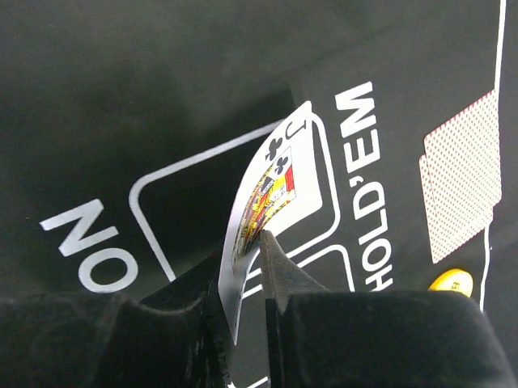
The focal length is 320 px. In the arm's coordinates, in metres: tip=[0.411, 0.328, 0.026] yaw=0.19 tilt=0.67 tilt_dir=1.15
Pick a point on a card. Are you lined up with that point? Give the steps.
Card: at (278, 194)
Going straight down, the gripper lands at: (249, 237)
Gap right in the picture ≈ 0.013 m
Gap up in the picture ≈ 0.021 m
Picture right, in the arm's axes = (cos(yaw), sin(yaw)) = (cos(0.19), sin(0.19)) = (0.982, 0.189)
Picture up, in the arm's axes = (-sin(yaw), cos(yaw)) = (-0.189, 0.982)
Move = gap right × picture right + gap up × picture up = 0.013 × (0.982, 0.189) + 0.021 × (-0.189, 0.982) = (0.009, 0.023) m
Target = tip + move = (0.411, 0.328) + (0.009, 0.023) = (0.420, 0.351) m
Distance to move = √(0.009² + 0.023²) = 0.025 m
Lined up (within 0.02 m)? 0.025 ≥ 0.02, so no
